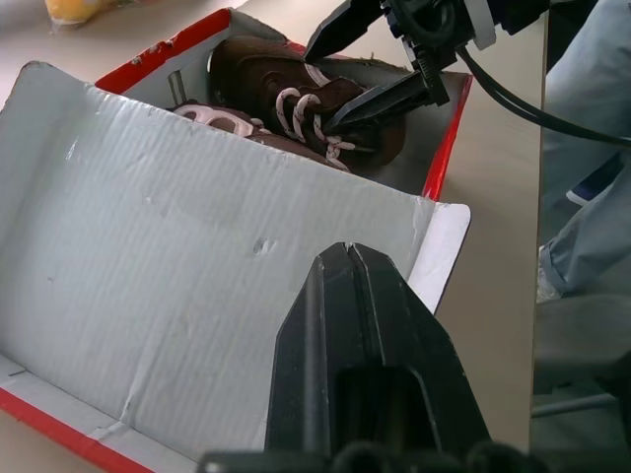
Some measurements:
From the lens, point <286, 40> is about 275 mm away.
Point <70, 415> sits 142 mm from the camera.
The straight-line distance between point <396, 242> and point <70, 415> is 138 mm.
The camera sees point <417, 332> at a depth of 62 mm.
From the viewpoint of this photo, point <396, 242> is 150 mm away.
